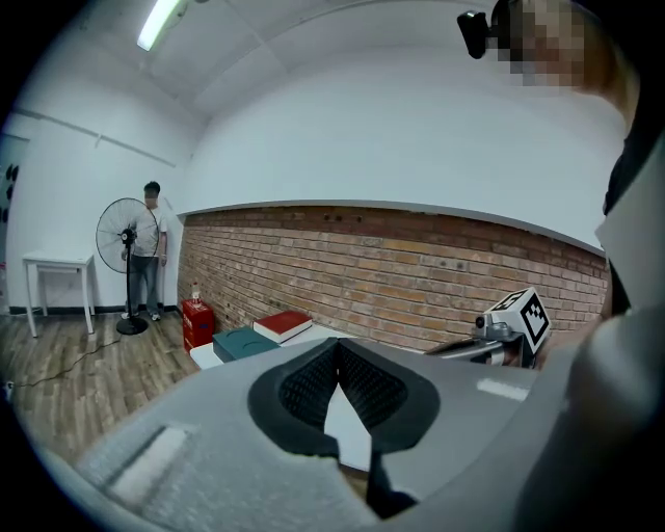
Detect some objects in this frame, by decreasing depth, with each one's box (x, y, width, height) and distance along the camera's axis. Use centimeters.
1. red book: [254, 311, 58, 32]; 64.9 cm
2. teal book: [213, 327, 67, 37]; 40.0 cm

